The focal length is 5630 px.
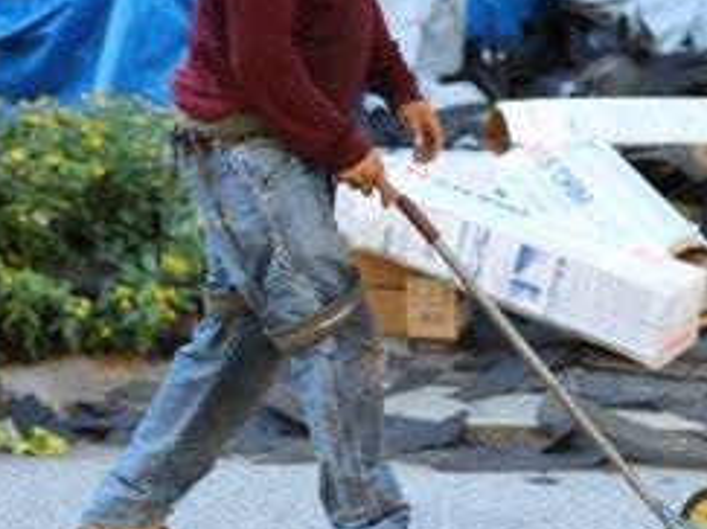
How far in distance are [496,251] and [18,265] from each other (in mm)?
1621

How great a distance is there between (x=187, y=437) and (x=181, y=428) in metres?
0.03

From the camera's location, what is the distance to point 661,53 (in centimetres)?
2539

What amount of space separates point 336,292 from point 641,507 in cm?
262

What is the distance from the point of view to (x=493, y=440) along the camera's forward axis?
653 inches

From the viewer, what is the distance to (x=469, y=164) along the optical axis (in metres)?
18.9

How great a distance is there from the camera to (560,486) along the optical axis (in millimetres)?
15171

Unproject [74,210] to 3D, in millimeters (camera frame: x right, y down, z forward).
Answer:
(-915, -176, 18450)

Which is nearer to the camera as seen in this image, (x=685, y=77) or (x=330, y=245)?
(x=330, y=245)

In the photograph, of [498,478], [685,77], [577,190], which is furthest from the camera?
[685,77]

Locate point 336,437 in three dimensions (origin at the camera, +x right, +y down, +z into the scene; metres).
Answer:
(-0.04, 0.38, 12.23)

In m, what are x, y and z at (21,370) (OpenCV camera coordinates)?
(-1.04, 0.33, 17.63)

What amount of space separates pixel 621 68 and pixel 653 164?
3.80 metres

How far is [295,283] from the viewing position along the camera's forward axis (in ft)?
39.8

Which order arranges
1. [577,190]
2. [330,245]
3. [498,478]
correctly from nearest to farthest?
[330,245], [498,478], [577,190]

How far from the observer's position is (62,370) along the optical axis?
58.2ft

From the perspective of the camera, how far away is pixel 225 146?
12224mm

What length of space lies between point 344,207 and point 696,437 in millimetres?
2667

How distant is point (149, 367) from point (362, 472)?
19.5ft

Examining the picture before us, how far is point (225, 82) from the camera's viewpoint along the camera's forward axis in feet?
40.1

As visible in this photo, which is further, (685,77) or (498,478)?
(685,77)

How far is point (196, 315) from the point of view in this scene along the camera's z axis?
1841 cm

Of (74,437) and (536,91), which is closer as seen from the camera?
(74,437)
